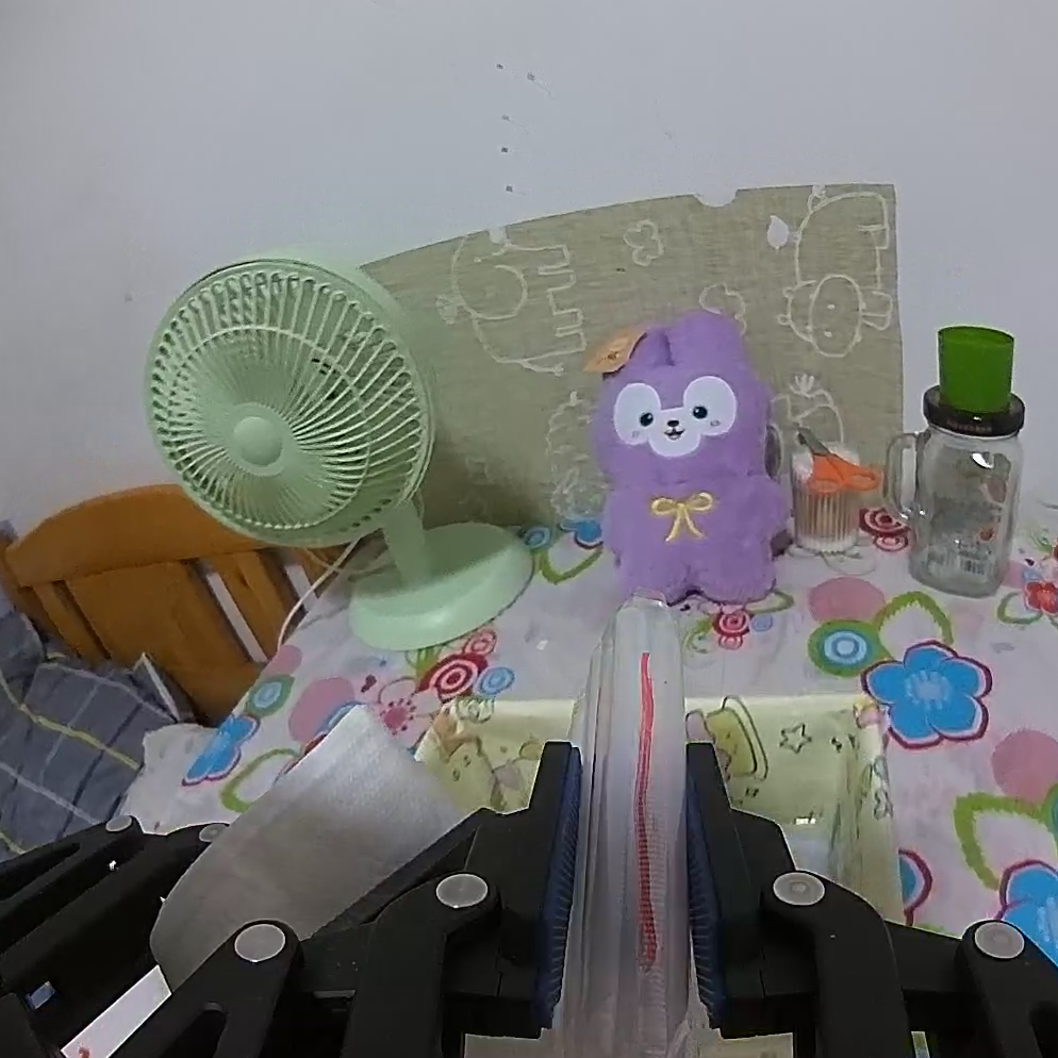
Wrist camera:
1. If this photo were flipped horizontally, which side would the green desk fan be on, right or left?
Options: right | left
right
2. To set a cup down as far from the green desk fan as possible, which side of the image should it go on, right or left?
Options: right | left
right
3. Should a centred tool travel away from or towards the right side of the frame to grab the purple plush toy?
Options: towards | away from
towards
